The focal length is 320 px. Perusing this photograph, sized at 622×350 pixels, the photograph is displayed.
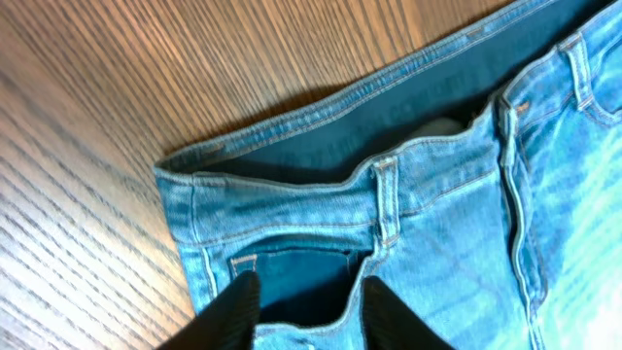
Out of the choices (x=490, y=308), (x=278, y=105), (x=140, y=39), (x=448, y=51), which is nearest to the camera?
(x=140, y=39)

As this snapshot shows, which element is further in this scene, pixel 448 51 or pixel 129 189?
pixel 448 51

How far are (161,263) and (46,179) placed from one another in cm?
6.1

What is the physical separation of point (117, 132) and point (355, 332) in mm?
176

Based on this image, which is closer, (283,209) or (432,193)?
(283,209)

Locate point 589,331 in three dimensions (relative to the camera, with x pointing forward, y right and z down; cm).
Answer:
(32.5, 28.8, 16.1)

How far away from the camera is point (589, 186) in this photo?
0.853ft

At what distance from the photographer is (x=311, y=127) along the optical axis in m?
0.16

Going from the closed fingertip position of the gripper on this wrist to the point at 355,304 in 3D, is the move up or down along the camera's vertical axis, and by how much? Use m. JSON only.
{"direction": "down", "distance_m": 0.047}

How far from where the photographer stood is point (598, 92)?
23.2 centimetres

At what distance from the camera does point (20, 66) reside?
0.382ft

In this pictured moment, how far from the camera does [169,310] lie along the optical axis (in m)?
0.16

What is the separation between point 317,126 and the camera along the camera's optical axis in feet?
0.54

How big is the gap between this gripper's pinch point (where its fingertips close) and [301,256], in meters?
0.08

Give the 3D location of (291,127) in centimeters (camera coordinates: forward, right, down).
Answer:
(15.8, -1.0, -2.4)

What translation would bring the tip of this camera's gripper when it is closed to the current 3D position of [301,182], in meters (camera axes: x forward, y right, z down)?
(0.070, -0.004, -0.030)

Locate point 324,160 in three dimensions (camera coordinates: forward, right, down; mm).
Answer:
(168, 6, -8)

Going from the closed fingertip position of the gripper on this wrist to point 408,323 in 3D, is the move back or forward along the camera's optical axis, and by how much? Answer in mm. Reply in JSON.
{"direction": "back", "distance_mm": 31}

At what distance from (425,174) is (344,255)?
6.8 cm

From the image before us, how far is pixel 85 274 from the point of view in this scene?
0.469 ft

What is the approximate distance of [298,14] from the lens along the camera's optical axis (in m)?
0.15

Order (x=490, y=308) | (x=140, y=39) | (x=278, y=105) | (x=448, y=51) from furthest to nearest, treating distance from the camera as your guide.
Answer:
(x=490, y=308), (x=448, y=51), (x=278, y=105), (x=140, y=39)

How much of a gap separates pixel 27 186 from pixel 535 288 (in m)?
0.35

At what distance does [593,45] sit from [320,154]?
0.684 feet

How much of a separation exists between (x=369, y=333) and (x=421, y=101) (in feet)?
0.46

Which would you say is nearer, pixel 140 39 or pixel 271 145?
pixel 140 39

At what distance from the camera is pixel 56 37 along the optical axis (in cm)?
11.8
